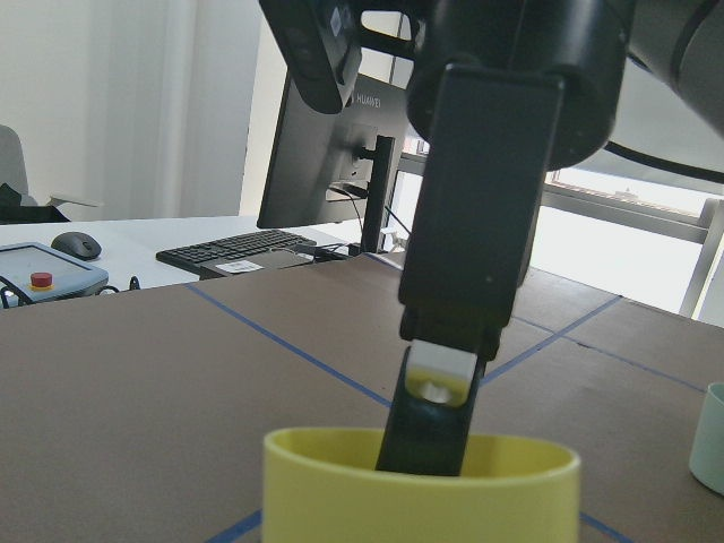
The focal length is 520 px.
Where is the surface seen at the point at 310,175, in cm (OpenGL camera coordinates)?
(-9.7, 18.4, -98.9)

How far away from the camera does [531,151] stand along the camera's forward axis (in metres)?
0.13

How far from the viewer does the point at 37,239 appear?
107.1cm

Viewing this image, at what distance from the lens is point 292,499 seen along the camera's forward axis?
0.389ft

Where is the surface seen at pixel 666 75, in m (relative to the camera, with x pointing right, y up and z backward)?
(0.139, 0.091, -0.238)

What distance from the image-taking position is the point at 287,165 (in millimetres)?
917

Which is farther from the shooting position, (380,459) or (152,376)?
(152,376)

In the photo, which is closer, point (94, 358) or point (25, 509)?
point (25, 509)

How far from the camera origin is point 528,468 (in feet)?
0.51

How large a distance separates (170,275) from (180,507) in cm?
73.6

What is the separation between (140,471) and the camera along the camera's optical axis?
376 millimetres

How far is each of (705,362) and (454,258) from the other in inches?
34.25

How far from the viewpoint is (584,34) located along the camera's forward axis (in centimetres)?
15.5

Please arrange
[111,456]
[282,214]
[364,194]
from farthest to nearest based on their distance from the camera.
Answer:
[364,194], [282,214], [111,456]

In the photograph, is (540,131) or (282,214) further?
(282,214)

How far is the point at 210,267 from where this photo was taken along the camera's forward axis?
2.966 ft

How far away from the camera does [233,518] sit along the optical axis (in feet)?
1.15

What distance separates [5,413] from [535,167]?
447 millimetres

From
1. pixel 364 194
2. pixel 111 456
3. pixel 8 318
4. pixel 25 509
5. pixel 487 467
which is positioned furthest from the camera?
pixel 364 194

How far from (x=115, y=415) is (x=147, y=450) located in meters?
0.05

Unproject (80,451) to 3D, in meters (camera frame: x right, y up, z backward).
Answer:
(-0.206, -0.131, -0.384)

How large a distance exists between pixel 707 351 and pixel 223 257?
922 mm

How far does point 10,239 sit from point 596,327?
1118mm
